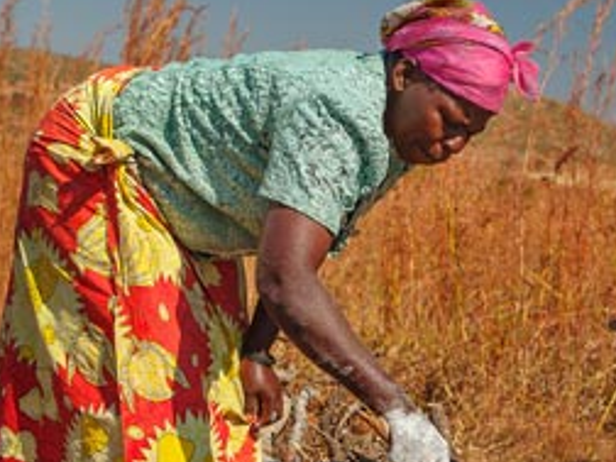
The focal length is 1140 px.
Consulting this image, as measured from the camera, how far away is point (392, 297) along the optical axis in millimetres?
4513

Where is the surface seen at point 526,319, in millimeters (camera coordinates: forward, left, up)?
(4274, -826, -332)

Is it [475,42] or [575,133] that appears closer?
[475,42]

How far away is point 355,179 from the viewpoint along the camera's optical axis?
2171 millimetres

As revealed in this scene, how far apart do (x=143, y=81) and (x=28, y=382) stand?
2.33ft

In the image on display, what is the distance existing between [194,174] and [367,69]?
42 centimetres

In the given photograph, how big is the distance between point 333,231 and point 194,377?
22.5 inches

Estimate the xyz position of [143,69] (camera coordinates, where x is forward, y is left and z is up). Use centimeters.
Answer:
(264, 36, 35)

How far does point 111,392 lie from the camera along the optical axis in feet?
8.15

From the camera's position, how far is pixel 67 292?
2512 millimetres

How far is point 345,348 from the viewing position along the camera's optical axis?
2.10m

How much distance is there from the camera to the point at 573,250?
14.3 ft

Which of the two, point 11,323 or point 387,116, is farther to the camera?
point 11,323

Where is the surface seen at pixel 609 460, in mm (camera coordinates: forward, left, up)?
(3807, -1033, -791)

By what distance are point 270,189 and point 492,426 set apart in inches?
84.7

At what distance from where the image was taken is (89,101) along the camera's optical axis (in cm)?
253

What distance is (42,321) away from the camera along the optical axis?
254cm

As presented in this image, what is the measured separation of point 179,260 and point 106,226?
161 millimetres

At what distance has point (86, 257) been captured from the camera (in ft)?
8.07

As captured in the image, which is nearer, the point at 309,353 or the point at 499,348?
the point at 309,353

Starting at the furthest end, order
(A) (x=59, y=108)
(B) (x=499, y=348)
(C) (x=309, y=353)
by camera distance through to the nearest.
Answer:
(B) (x=499, y=348), (A) (x=59, y=108), (C) (x=309, y=353)

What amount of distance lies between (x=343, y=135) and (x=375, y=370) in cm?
44

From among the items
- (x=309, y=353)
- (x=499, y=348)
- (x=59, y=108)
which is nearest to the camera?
(x=309, y=353)
